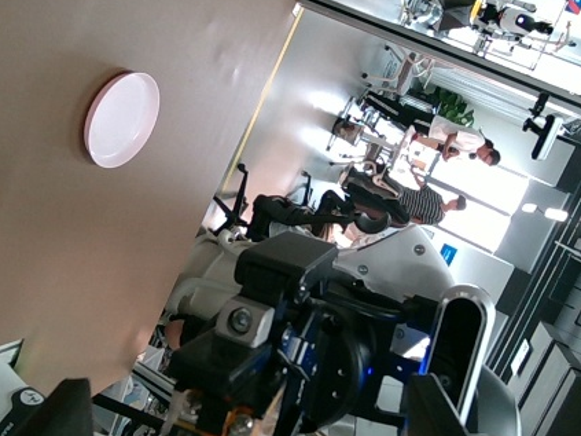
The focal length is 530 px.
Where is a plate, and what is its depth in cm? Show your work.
Location: (122, 114)
Opposite edges: (99, 163), (144, 72)
Span in the image = √((144 - 99)² + (163 - 72)²) = 102 px
Real span ≈ 18.0 cm
Distance from the camera = focal length × real span / span in the image = 530 × 18.0 / 102 = 93.5 cm
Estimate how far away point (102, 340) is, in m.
1.28
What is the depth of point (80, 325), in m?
1.15
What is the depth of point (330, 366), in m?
0.30
